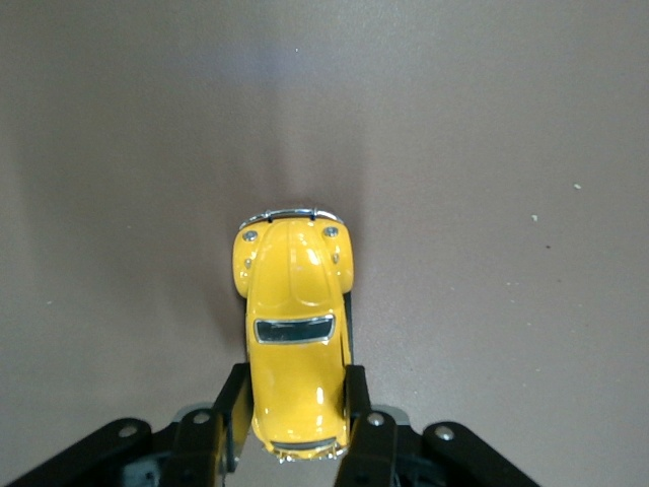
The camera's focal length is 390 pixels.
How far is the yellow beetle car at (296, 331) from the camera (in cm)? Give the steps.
True size ≈ 9.6 cm
Opposite edges: (289, 209), (304, 459)
Size in the image = √((304 − 289)² + (459 − 209)²) = 250 px
Distance from the camera = focal length × true size / size in the image = 390 × 9.6 / 250 = 15.0 cm
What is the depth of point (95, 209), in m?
0.15
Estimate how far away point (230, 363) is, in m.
0.17
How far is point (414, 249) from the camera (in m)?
0.17
